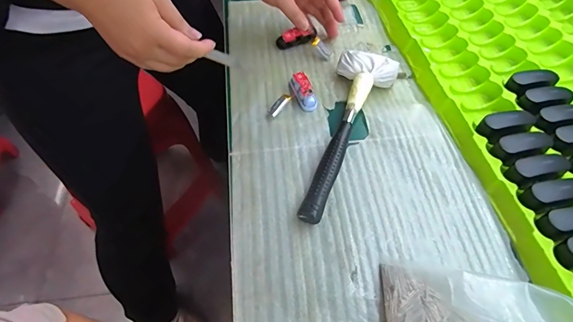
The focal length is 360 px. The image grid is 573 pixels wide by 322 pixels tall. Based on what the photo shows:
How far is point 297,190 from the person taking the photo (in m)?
0.397

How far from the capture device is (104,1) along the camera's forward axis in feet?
1.055

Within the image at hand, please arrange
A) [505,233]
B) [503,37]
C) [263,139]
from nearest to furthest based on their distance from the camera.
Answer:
[505,233], [263,139], [503,37]

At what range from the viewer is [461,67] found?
19.87 inches

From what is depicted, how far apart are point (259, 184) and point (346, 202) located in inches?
3.87

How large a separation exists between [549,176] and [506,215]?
0.191 ft

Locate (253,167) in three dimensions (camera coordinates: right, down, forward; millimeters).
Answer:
(-38, 8, 417)

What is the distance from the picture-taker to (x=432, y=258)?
0.353 m

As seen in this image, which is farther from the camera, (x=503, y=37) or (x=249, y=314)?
(x=503, y=37)

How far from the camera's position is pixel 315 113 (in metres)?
0.459

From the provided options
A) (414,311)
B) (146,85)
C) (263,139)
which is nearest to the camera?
(414,311)

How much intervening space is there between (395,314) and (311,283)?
78 mm

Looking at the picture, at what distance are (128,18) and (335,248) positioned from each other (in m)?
0.296

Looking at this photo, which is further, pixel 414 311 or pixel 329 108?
pixel 329 108

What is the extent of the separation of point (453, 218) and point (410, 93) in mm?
182

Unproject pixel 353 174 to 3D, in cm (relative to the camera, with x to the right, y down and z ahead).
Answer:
(7.7, 1.6, 41.1)

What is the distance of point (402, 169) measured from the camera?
1.361 ft

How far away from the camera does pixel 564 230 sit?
334 millimetres

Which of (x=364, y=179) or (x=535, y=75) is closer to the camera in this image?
(x=364, y=179)

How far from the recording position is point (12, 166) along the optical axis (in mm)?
1297

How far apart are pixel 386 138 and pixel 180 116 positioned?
0.699m

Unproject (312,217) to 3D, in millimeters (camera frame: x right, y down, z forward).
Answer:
(26, 57, 368)

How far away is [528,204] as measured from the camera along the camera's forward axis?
14.26 inches
